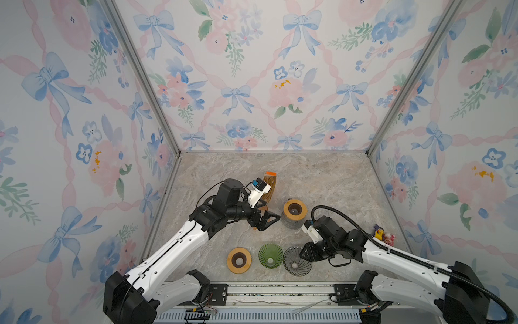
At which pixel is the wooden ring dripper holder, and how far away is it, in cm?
(300, 216), 85.4 cm
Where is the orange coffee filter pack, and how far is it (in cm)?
(270, 178), 101.0 cm
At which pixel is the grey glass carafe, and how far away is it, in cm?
(291, 223), 89.7 cm
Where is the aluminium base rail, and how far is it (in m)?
(244, 303), 0.741 m
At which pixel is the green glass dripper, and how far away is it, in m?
(271, 256), 0.832 m
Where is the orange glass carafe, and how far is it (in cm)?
(263, 210), 64.1 cm
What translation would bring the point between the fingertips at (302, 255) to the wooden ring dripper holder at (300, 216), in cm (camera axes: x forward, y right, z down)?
5.5, 0.1, -14.2
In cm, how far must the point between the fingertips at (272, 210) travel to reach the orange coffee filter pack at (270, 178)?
30.8
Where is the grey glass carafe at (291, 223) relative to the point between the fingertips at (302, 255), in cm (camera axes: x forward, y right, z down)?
9.8, -3.1, -10.0
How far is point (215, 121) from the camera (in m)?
1.125
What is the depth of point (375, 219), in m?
0.965
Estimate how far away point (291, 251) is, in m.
0.797
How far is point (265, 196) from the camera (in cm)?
99.2
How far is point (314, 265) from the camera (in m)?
0.829
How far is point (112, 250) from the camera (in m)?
0.732
